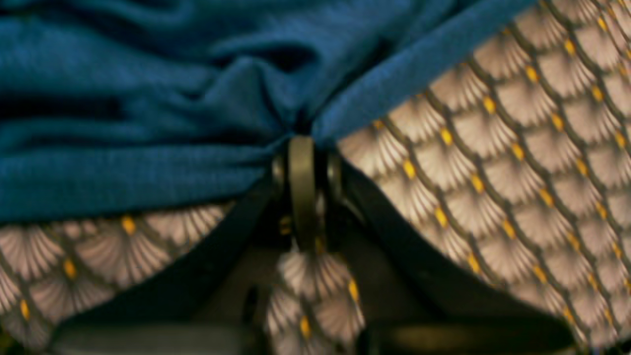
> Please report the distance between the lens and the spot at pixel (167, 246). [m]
0.111 m.
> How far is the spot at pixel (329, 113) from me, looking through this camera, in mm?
106 mm.
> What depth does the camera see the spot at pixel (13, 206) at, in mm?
93 mm.
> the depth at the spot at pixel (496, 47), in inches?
5.0 in.
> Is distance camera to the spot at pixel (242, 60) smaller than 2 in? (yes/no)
No.
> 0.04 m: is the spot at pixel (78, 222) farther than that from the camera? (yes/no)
Yes.
